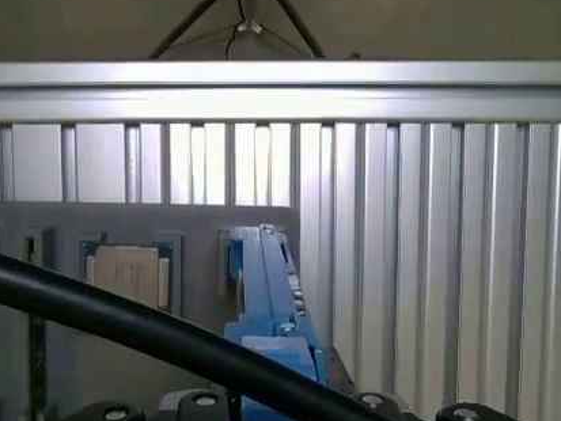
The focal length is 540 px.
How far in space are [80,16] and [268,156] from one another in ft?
3.239

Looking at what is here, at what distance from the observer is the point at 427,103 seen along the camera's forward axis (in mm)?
340

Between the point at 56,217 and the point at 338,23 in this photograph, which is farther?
the point at 338,23

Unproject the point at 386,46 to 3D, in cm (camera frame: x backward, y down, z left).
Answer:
(-119.2, -35.6, -22.8)

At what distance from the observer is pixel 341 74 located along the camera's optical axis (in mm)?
334

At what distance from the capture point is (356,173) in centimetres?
33.9

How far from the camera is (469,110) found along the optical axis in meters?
0.343

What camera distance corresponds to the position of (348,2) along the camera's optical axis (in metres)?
1.185

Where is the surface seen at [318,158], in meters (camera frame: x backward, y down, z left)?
(-0.336, -0.032, -0.023)

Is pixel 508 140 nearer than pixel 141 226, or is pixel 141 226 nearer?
pixel 141 226

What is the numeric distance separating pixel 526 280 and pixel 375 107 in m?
0.146

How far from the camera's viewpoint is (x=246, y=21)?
0.972m

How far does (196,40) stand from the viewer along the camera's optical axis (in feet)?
3.468

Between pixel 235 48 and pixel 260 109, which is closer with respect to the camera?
pixel 260 109

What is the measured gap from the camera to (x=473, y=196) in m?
0.346

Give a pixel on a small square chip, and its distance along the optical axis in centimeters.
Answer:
[128, 276], 30.5 centimeters

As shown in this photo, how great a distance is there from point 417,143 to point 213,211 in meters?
0.133

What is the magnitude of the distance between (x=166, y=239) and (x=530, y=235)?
22.8 cm
